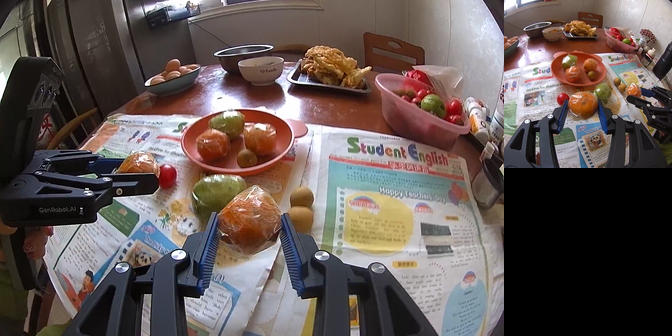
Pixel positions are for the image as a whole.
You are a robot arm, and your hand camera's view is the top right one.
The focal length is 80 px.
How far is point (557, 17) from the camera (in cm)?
83.6
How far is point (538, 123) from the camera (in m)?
0.07
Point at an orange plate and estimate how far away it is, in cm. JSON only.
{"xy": [556, 72], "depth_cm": 20.2}
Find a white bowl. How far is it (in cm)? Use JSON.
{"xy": [553, 33], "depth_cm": 29.6}
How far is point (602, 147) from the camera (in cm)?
12.1
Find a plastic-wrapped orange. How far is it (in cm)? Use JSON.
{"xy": [583, 104], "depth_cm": 9.7}
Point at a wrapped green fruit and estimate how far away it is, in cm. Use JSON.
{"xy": [603, 92], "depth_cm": 16.2}
